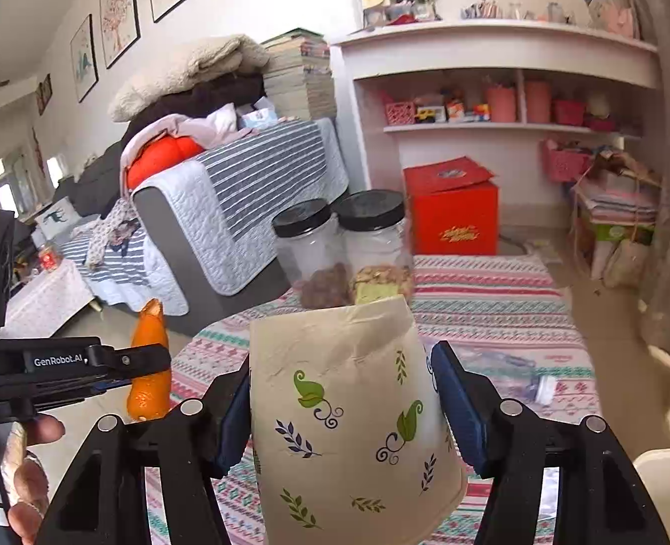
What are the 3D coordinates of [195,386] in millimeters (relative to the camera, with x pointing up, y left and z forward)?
(-166, 206, 399)

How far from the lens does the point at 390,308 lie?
0.323 feet

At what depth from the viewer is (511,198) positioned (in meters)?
1.07

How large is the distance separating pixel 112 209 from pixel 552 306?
139.7 cm

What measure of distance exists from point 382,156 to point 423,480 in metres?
0.99

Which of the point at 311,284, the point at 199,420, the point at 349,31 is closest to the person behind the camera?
the point at 199,420

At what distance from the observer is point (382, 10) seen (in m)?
0.73

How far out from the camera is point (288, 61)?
840mm

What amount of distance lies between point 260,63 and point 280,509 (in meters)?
1.09

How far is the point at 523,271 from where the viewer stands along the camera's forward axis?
0.46 metres

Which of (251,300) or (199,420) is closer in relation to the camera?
(199,420)

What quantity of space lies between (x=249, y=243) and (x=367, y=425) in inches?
27.43

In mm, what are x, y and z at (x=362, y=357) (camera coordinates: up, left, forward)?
(-26, -8, 93)

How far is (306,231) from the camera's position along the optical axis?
428 millimetres

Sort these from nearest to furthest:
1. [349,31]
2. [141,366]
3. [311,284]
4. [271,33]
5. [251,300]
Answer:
[141,366] < [311,284] < [251,300] < [349,31] < [271,33]

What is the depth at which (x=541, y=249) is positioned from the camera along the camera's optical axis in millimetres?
933

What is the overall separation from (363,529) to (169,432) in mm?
65

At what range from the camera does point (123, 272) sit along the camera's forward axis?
2.607 ft

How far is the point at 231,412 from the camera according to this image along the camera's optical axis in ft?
0.26

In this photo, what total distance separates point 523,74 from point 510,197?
51.1 cm

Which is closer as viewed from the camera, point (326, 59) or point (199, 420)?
point (199, 420)

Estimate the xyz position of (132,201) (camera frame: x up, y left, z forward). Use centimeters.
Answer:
(16.8, 49.1, 61.5)
